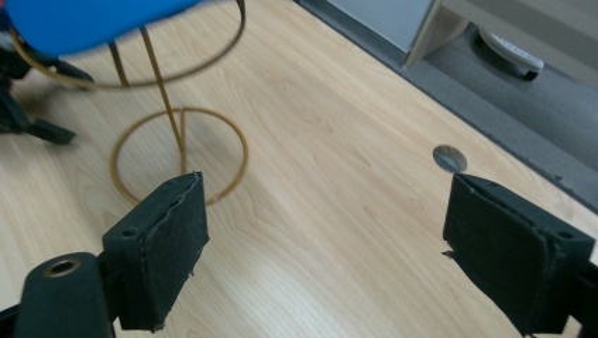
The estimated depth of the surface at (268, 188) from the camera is 14 inches.
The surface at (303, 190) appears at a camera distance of 14 inches.
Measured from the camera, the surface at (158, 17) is 5 inches away.
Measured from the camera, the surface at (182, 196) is 3 inches away.
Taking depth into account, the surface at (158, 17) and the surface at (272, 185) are 10 inches apart.
